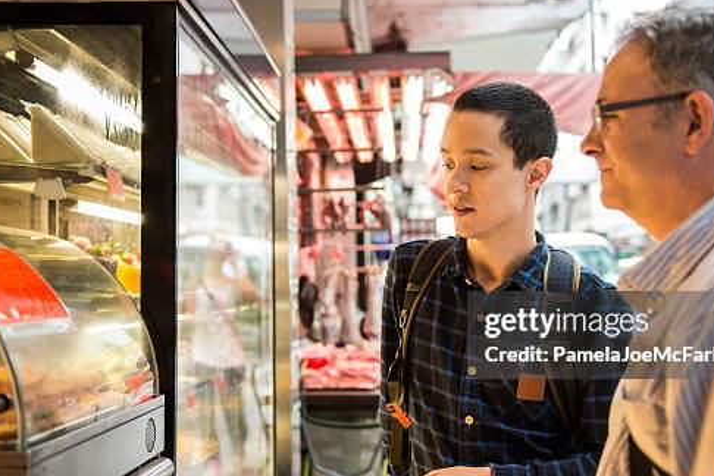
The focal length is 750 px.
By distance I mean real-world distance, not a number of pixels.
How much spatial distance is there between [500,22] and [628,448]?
10980mm

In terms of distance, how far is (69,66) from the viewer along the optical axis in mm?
2010

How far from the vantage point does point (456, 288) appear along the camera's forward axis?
66.7 inches

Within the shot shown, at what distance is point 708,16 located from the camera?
103cm

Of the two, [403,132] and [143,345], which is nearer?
[143,345]

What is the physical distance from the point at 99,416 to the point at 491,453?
777 millimetres

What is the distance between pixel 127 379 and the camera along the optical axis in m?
1.61

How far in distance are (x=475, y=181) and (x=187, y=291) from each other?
1.33 metres

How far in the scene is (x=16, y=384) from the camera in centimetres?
119

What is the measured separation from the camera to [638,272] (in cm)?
106

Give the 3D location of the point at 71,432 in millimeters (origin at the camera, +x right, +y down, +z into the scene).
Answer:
(-478, 326, 1286)

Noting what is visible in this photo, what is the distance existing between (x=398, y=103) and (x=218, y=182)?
304 centimetres

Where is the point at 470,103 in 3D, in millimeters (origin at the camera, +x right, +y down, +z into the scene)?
(248, -293, 1635)

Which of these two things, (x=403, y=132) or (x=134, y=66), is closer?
(x=134, y=66)

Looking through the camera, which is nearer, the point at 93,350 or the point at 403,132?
the point at 93,350

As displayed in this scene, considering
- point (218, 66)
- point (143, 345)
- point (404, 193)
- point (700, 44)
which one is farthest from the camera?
point (404, 193)

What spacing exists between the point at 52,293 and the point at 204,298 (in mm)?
1388

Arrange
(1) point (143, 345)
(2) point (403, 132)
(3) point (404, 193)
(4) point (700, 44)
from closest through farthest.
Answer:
(4) point (700, 44) → (1) point (143, 345) → (2) point (403, 132) → (3) point (404, 193)

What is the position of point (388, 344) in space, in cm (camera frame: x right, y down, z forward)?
(8, 27, 189)

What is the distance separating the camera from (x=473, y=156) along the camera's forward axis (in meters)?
1.61

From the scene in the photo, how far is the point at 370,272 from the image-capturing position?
6994 millimetres

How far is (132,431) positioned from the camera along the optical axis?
5.10 feet

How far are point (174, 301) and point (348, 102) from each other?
3.86m
